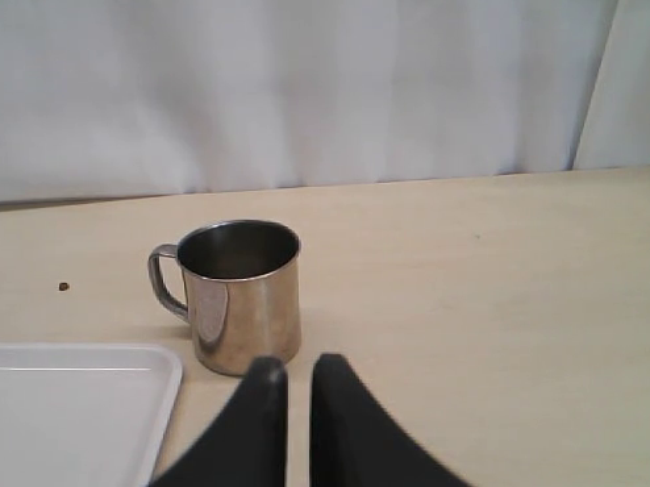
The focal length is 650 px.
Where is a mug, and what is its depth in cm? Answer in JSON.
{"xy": [238, 265], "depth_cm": 46.7}
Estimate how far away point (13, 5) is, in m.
0.589
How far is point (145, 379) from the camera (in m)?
0.435
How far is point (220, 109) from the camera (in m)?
0.654
